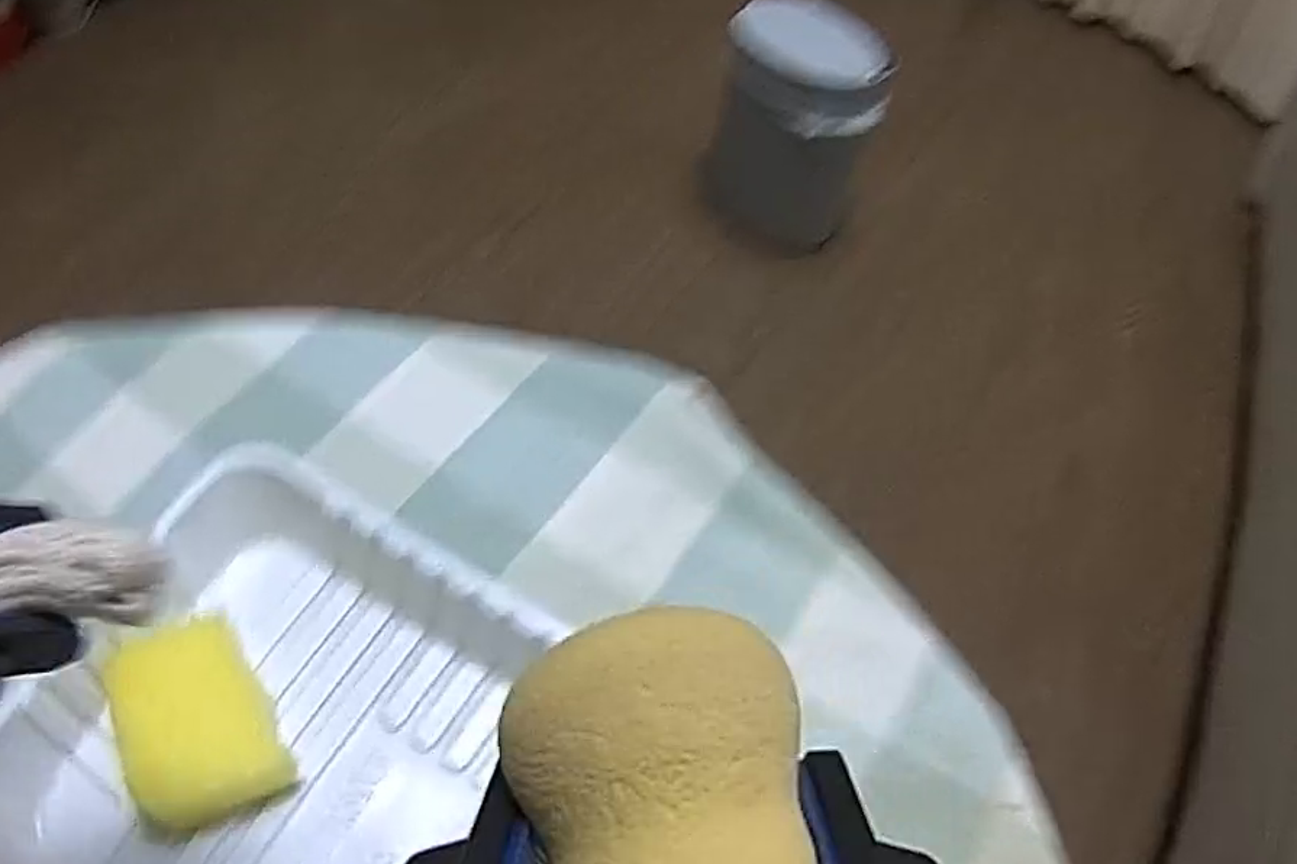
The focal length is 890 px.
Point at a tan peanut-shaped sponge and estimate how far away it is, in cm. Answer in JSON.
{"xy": [664, 821], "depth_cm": 9.4}
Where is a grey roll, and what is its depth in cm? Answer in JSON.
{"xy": [64, 567], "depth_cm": 17.0}
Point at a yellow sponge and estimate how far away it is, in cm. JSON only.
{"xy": [193, 722], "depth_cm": 26.8}
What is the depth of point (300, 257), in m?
1.061
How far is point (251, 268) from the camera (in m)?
1.043
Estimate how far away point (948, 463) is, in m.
1.010
